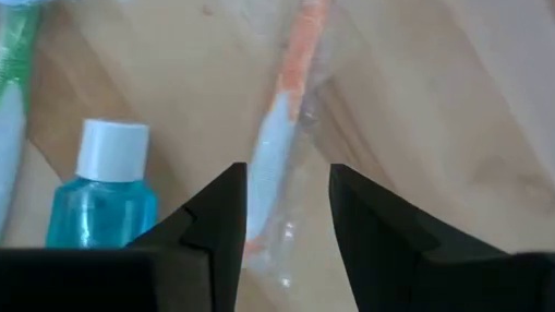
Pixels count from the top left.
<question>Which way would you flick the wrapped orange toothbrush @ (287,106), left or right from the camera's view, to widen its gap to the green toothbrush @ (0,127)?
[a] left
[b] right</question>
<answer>b</answer>
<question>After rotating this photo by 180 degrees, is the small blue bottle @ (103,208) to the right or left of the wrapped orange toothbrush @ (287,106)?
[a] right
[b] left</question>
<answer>a</answer>
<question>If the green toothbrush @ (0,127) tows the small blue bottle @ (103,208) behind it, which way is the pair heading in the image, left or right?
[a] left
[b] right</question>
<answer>a</answer>
